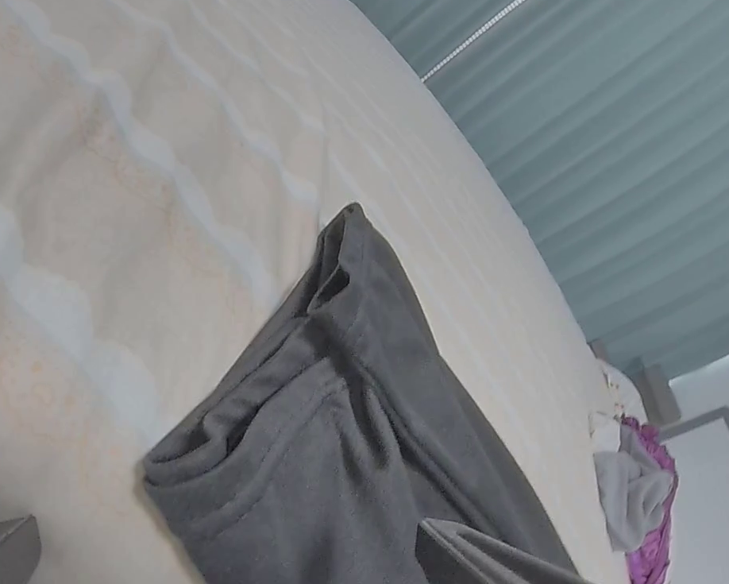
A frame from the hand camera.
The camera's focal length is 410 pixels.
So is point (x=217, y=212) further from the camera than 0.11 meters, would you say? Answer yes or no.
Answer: yes
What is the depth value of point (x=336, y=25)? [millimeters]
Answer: 652 millimeters
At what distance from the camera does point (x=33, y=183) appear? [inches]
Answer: 3.6 inches
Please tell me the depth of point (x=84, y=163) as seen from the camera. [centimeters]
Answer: 11.1 centimeters
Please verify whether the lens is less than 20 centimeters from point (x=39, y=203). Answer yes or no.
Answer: yes
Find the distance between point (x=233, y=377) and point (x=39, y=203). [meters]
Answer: 0.079 meters
